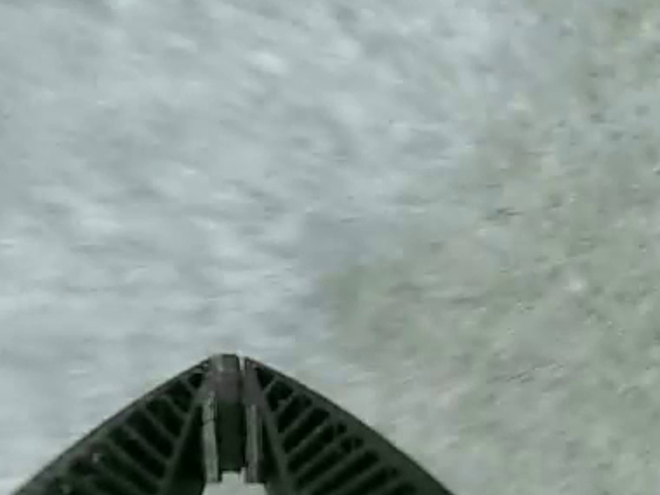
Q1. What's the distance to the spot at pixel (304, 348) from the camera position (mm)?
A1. 171 mm.

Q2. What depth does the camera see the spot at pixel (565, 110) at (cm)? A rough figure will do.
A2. I'd estimate 18 cm.

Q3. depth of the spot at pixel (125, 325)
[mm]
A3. 162 mm, roughly.

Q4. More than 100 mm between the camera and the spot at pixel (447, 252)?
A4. yes

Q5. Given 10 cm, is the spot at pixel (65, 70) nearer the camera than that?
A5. no

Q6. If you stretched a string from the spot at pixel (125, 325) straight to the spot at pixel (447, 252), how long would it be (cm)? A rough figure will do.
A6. Close to 7 cm.

